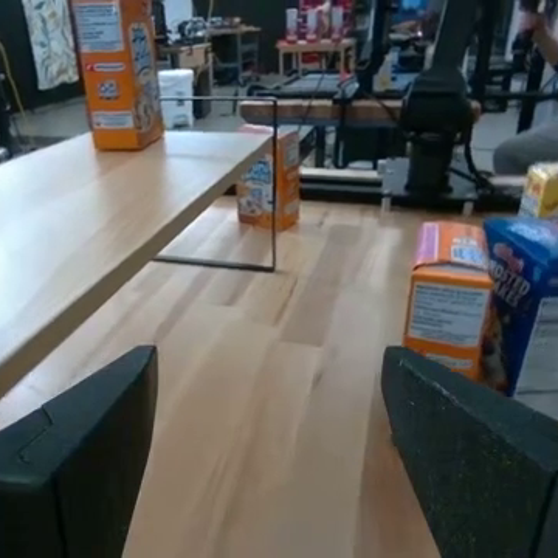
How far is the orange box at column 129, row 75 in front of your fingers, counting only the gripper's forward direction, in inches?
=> ~13.4 inches
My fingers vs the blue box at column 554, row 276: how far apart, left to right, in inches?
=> Right by 6.4 inches
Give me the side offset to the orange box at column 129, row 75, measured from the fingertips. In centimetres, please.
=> Left by 9.4 centimetres
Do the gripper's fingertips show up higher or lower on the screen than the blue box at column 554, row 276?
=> Lower
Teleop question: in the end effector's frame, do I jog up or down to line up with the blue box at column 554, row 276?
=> Down
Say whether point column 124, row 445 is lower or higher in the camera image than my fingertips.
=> Lower
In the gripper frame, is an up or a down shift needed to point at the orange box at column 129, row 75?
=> Up
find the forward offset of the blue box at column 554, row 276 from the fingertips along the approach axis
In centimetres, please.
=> ~15.8 centimetres
